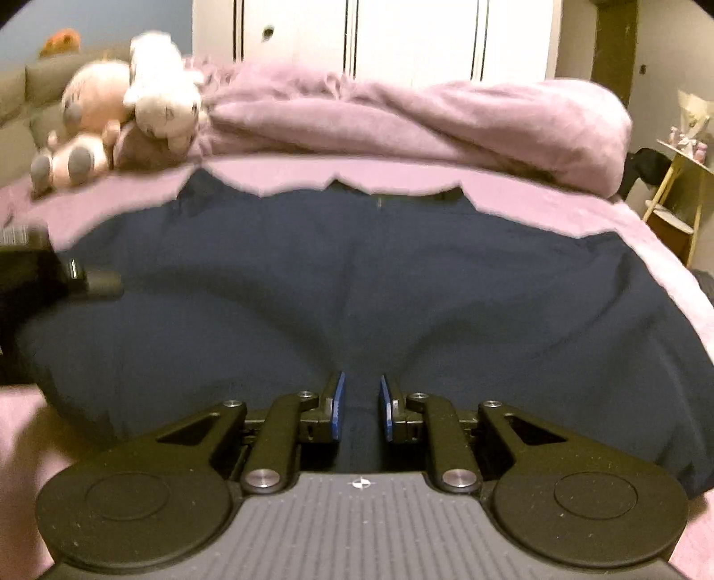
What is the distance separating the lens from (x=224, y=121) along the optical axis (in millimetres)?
646

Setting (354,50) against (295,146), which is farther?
(354,50)

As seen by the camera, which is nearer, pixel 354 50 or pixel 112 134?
pixel 112 134

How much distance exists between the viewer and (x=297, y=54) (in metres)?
1.714

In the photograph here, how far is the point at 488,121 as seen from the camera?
0.547m

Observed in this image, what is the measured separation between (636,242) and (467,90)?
47.2cm

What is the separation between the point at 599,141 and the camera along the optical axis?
0.482 meters

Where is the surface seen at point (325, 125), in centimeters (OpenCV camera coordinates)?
(-7.1, -36.0, 61.5)

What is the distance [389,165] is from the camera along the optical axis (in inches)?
23.57

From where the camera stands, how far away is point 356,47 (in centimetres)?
164.2

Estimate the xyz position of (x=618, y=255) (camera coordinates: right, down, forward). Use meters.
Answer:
(0.267, -0.047, 0.266)

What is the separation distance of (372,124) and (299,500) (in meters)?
0.683

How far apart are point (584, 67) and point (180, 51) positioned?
153.99 inches

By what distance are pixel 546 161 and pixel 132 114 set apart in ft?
3.522

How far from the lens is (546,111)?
500 mm

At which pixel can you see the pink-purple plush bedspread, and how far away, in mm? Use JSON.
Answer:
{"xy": [558, 210], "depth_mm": 470}

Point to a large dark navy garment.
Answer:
[446,290]

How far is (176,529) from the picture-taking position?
0.123 ft
